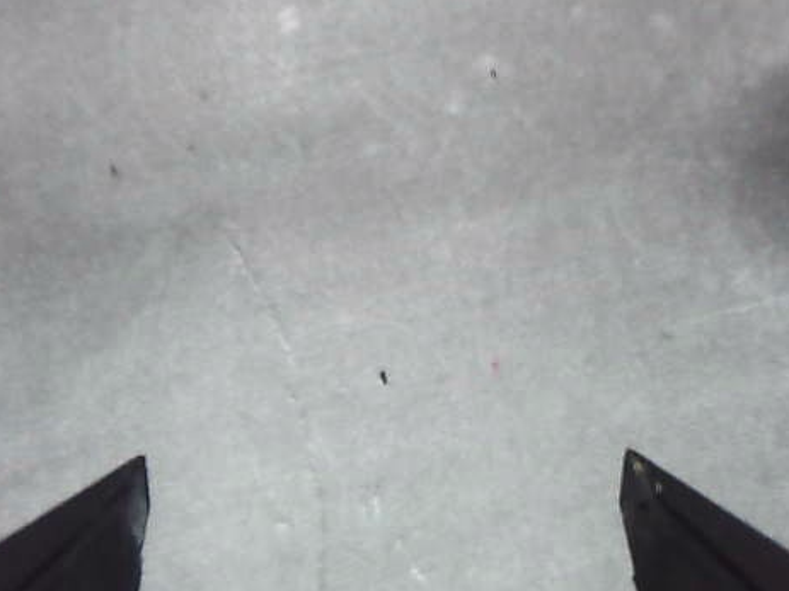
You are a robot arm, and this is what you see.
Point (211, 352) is 0.0 in above the table.
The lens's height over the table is 11.5 in.
